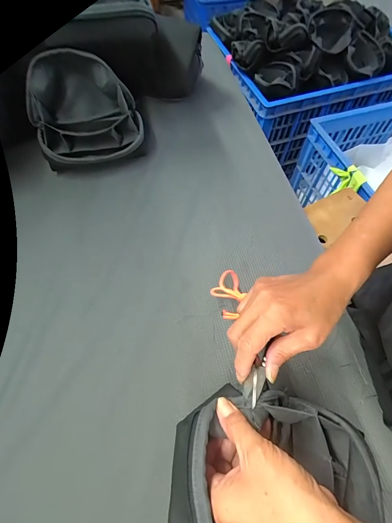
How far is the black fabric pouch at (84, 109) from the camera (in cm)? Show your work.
Endpoints: (70, 48), (70, 167)
Real span ≈ 19.4 cm
Span in pixels = 167 − 48 = 119 px
Focal length ≈ 280 px
Depth = focal length × real span / span in pixels = 280 × 19.4 / 119 = 45.6 cm
